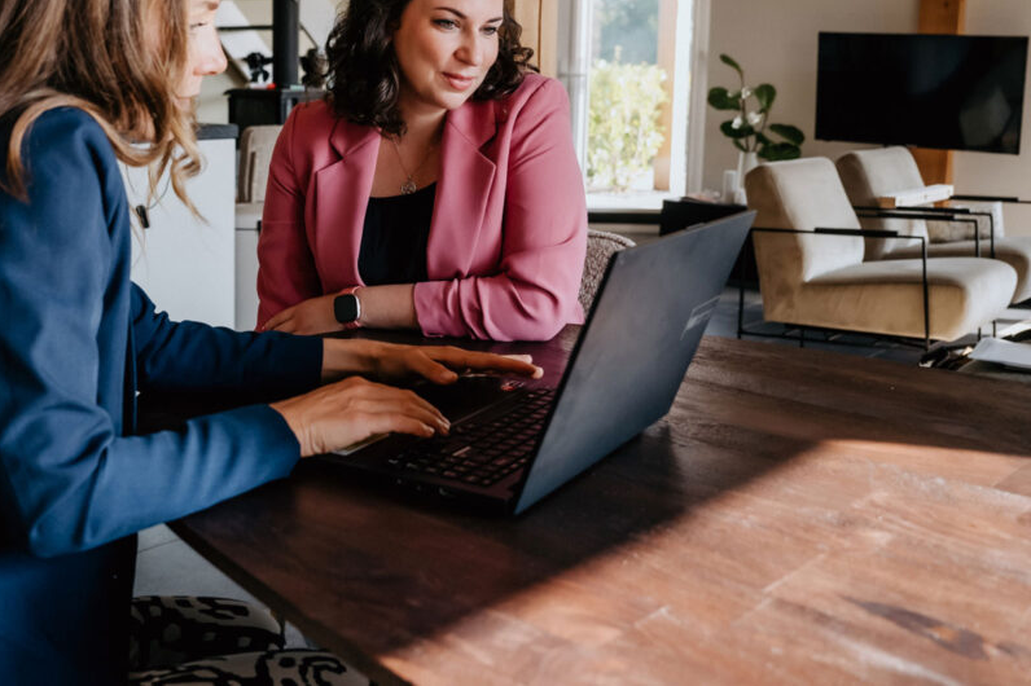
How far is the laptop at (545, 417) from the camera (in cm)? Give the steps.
Edge pixels: (375, 481), (754, 215)
Actual span ≈ 41.3 cm
Span in the image = √((754 − 375)² + (481 − 215)²) = 463 px
Focal length ≈ 1160 px
Distance from the camera = focal length × actual span / span in the image = 1160 × 41.3 / 463 = 103.5 cm
